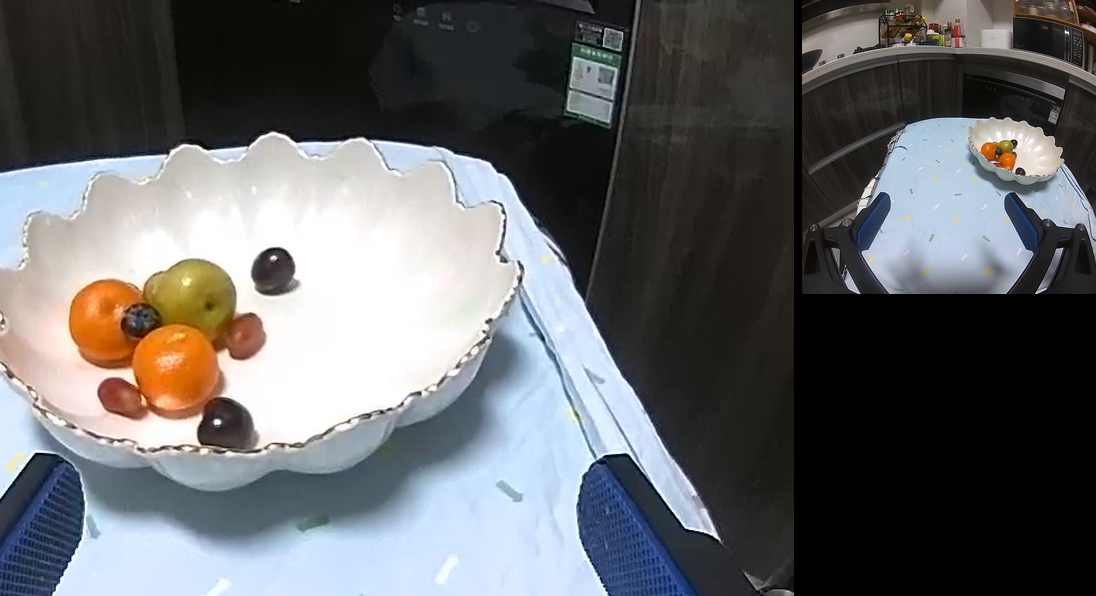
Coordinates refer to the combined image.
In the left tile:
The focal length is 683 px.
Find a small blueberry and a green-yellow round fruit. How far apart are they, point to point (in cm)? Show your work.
Small blueberry: pixel (140, 321), depth ≈ 35.2 cm
Green-yellow round fruit: pixel (189, 296), depth ≈ 36.1 cm
Difference in the image plane ≈ 2.9 cm
Depth difference = 36.1 - 35.2 = 0.9 cm
Distance = sqrt(difference in the image plane^2 + depth difference^2) = sqrt(2.9^2 + 0.9^2) = 3.0 cm
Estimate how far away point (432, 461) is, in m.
0.312
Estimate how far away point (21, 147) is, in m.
0.787
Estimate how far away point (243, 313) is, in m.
0.411
